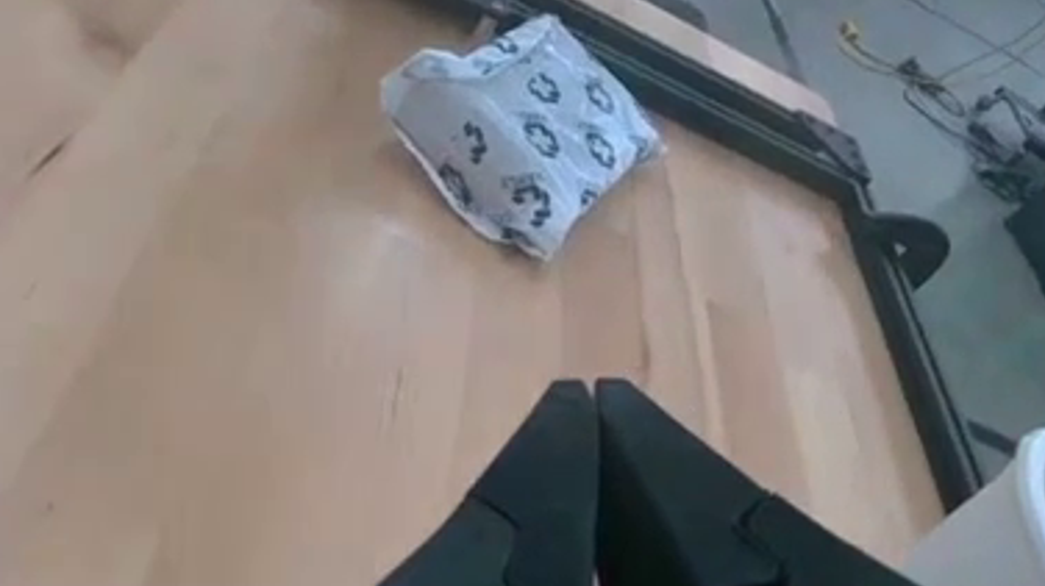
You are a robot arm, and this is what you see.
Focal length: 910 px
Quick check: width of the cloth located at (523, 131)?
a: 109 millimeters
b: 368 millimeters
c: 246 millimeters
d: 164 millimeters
a

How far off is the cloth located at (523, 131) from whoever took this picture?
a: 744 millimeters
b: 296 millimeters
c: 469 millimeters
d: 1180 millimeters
c

